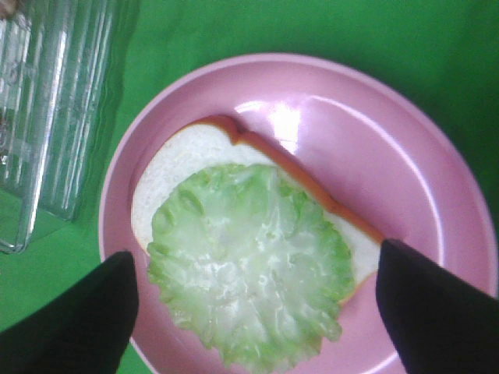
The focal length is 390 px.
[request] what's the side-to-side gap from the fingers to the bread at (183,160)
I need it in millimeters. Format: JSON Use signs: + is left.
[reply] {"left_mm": 36}
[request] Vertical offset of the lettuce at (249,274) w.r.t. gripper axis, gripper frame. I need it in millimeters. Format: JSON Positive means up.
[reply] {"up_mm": -59}
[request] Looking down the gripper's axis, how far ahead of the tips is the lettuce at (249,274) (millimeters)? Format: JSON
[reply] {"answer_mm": 81}
